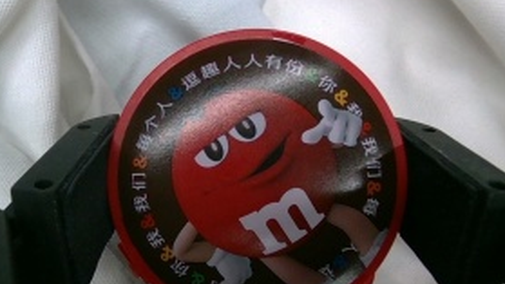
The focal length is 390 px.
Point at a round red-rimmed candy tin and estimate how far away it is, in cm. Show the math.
Position in the image: (259, 170)
Edge pixels: (109, 178), (406, 178)
Apparent size = 406 − 109 = 297 px
Physical size ≈ 6.6 cm
Depth = focal length × physical size ÷ apparent size = 390 × 6.6 ÷ 297 = 8.7 cm
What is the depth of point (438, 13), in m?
0.154
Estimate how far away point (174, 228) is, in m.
0.086
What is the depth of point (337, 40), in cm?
16.0
